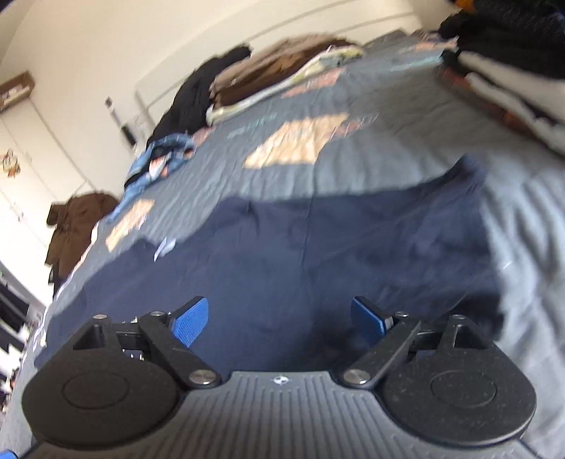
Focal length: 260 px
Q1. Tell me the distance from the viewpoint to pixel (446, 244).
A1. ~16 centimeters

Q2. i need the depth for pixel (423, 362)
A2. ~6 centimeters

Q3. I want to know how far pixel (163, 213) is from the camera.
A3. ~52 centimeters

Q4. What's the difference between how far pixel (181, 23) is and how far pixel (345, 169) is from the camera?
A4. ~79 centimeters

